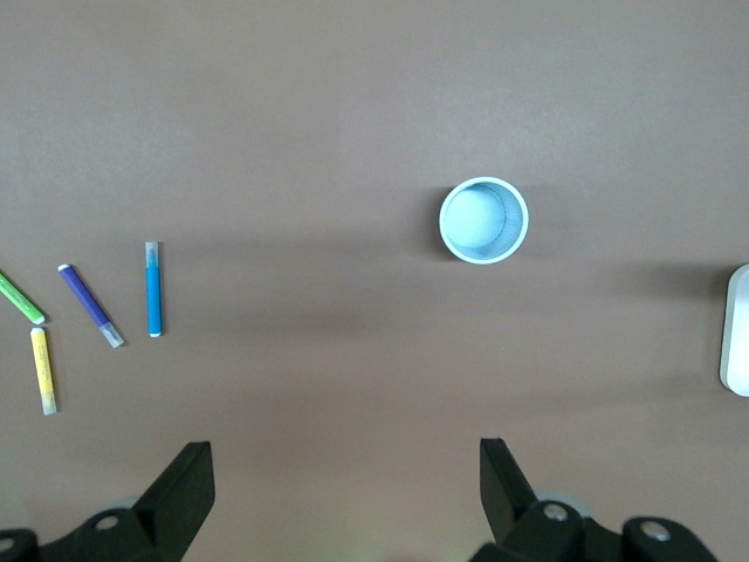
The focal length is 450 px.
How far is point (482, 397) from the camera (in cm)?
60.8
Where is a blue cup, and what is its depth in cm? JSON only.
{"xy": [485, 221], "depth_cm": 55.6}
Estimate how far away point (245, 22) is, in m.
0.532
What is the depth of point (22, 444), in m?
0.687
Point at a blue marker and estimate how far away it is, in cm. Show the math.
Position in the image: (152, 290)
Edges: (151, 241), (155, 336)
Apparent size = sqrt((155 - 151)**2 + (336 - 241)**2) = 95 px
Physical size ~ 12.9 cm
Distance = focal length * physical size / apparent size = 450 * 12.9 / 95 = 61.1 cm
